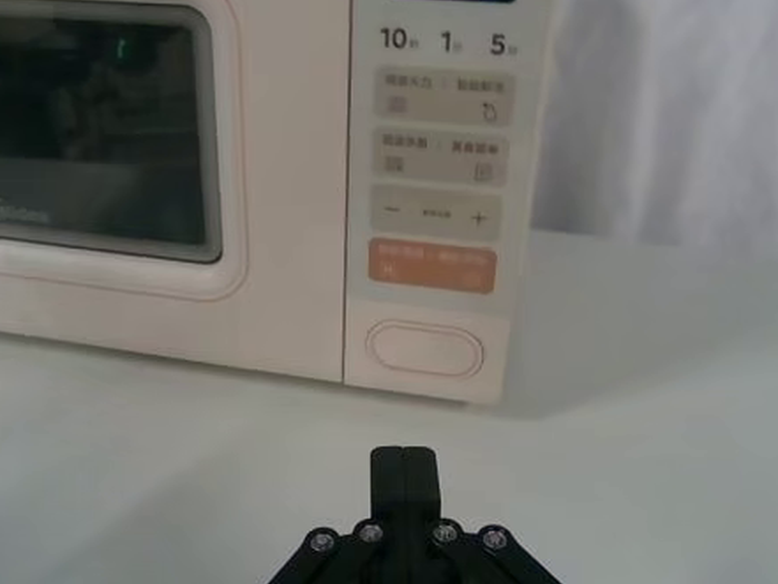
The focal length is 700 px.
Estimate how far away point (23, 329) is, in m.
0.388
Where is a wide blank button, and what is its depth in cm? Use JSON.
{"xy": [422, 348], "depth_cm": 34.3}
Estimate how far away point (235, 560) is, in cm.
27.9
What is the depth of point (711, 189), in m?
0.626
